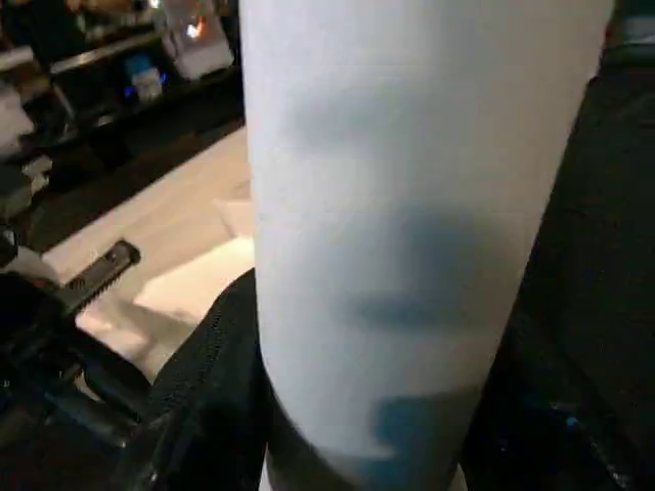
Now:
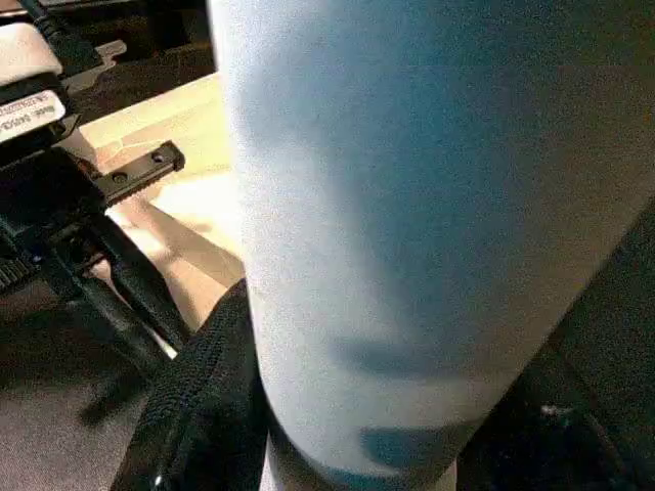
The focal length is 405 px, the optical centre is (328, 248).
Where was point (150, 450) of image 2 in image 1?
on the gripper
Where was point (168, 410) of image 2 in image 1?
on the gripper
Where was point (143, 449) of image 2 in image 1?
on the gripper
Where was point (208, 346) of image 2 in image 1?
on the gripper
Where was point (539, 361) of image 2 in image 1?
on the gripper
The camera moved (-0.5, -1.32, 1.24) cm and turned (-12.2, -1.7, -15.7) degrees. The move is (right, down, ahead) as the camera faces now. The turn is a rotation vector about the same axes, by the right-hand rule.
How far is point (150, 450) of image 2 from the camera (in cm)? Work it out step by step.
In image 1: it moves with the camera, so can't triangulate
Estimated depth ~ 6.1 cm
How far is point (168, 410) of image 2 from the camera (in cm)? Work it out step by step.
In image 1: it moves with the camera, so can't triangulate
Estimated depth ~ 6.6 cm
